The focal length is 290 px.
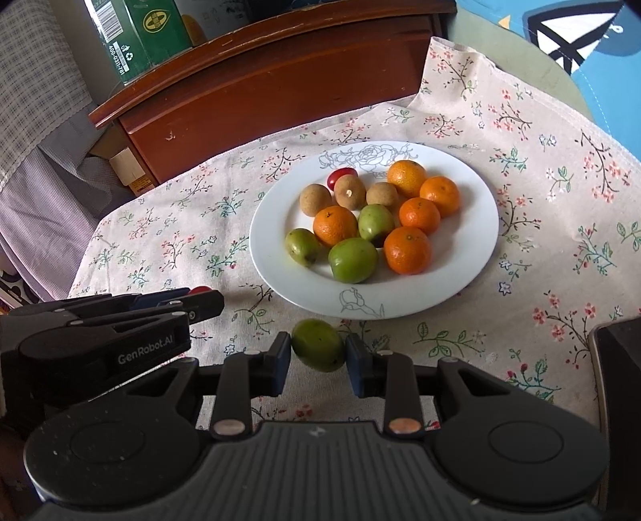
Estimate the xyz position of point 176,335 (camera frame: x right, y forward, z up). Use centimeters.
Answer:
(-6.3, 12.3, -3.0)

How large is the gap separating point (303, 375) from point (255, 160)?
0.263 m

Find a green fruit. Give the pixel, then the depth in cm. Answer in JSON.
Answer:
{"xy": [318, 350], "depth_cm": 13.4}

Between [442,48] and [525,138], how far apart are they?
0.434ft

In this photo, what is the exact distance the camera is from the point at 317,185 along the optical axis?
243mm

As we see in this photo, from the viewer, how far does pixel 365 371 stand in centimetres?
9.7

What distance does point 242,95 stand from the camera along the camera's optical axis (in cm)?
31.6

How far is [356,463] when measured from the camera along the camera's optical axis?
0.046 m

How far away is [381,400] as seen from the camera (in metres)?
0.153

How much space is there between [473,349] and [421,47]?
13.77 inches

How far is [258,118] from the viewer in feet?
1.137

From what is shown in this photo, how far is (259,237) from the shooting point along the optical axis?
242mm

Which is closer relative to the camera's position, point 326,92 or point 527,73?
point 527,73

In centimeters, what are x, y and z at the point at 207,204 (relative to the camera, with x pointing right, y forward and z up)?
(-12.6, 32.3, 7.5)

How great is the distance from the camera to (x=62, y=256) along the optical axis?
476 mm

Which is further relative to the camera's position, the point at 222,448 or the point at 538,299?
the point at 538,299

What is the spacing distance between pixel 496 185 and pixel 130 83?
1.403 ft

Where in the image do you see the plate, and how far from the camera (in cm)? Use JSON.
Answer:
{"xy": [476, 257], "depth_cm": 17.9}

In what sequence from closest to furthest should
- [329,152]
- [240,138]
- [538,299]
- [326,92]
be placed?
1. [538,299]
2. [329,152]
3. [326,92]
4. [240,138]
